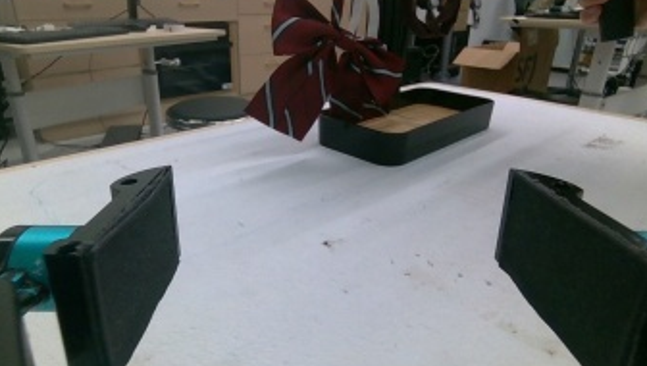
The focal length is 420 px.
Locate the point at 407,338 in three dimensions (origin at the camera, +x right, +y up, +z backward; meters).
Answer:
(0.036, -0.067, -0.185)

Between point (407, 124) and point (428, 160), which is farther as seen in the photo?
point (407, 124)

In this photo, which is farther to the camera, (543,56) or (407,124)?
(543,56)

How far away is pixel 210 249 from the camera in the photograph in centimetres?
23.8

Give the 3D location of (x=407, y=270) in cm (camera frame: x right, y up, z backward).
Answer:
(4.4, -4.7, -22.9)

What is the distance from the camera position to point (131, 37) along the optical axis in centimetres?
135.8

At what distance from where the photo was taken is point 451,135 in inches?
16.44

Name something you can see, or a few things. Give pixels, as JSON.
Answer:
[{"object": "striped dark red bow tie", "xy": [322, 64]}]

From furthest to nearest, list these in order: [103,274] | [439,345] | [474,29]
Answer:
[474,29] → [439,345] → [103,274]

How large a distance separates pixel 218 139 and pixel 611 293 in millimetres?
382

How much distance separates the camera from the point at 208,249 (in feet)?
0.781

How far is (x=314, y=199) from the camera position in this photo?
303 millimetres

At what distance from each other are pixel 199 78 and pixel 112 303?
285.1 centimetres

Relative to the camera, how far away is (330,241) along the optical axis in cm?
25.2

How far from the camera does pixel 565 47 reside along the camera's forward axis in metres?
3.321

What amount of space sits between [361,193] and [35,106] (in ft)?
5.509

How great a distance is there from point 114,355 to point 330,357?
11.8cm

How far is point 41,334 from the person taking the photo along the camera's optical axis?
174 millimetres
